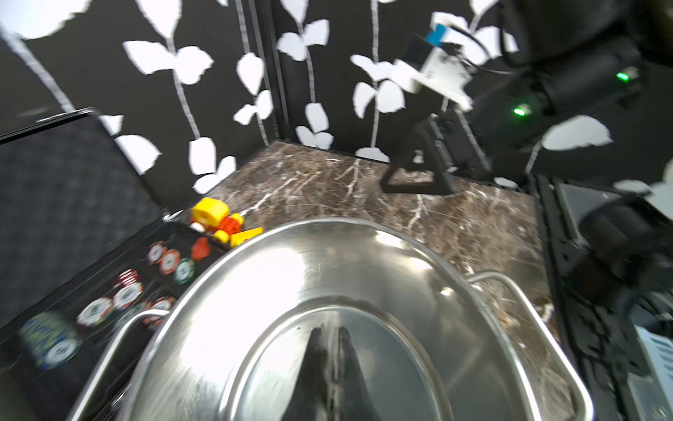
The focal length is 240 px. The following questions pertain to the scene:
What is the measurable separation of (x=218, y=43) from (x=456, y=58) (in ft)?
1.847

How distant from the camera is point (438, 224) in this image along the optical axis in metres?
0.474

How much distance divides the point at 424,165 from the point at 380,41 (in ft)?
1.545

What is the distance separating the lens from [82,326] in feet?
1.126

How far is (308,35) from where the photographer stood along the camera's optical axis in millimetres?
633

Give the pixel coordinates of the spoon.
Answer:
(332, 350)

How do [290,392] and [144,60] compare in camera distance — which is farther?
[144,60]

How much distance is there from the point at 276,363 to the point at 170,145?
1.544ft

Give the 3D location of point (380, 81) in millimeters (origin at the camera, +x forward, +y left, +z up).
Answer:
(616, -130, 300)

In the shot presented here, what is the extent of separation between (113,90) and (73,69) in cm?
5.3

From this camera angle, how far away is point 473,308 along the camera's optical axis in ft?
0.613

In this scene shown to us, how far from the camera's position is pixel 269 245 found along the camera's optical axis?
0.851 ft

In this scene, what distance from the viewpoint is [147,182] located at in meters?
0.449

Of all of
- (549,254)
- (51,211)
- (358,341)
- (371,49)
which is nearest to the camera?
(358,341)

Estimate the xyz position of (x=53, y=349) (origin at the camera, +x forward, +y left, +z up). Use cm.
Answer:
(30.1, 35.5, -17.5)

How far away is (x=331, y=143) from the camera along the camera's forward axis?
0.797m

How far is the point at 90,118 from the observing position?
0.368 meters

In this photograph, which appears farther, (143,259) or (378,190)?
(378,190)
